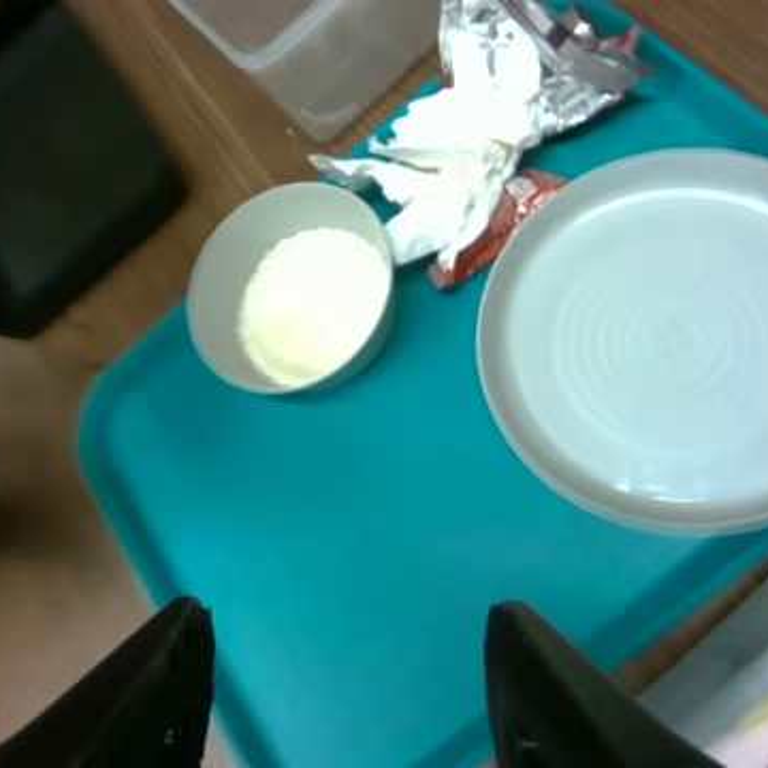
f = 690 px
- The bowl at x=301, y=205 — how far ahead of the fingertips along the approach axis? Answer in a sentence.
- Counting only the direction the gripper points, the bowl at x=301, y=205 is ahead of the jaw tips by 32.9 cm.
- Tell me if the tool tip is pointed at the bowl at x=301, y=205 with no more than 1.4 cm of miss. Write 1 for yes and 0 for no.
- 0
